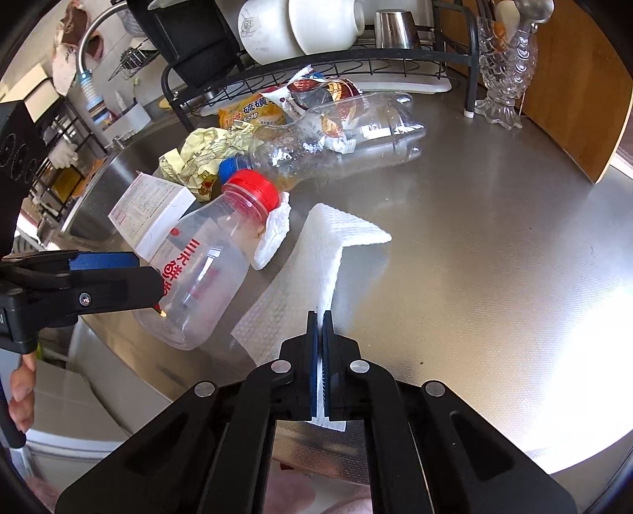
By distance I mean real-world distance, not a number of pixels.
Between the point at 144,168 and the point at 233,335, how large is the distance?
0.832 metres

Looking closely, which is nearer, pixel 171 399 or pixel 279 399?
pixel 279 399

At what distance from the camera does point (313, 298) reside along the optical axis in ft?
0.398

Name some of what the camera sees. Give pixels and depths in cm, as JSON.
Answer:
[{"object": "paper towel", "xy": [316, 257], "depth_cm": 13.1}]

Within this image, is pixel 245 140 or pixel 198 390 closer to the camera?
pixel 198 390

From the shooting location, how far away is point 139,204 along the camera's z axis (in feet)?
0.513

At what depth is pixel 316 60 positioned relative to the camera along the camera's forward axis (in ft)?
0.623

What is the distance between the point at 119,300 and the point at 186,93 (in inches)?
14.87

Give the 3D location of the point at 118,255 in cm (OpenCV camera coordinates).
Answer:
(-14.9, -0.4, 13.9)

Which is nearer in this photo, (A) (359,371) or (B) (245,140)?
(A) (359,371)

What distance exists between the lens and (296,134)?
0.512 feet

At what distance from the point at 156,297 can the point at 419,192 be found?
7.06 inches

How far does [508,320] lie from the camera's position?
4.27 inches

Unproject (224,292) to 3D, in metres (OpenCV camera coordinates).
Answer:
(-0.057, 0.020, 0.143)

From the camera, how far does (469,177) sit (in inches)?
6.39

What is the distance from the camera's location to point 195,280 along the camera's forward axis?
122 millimetres

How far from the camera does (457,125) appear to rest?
19.7 cm
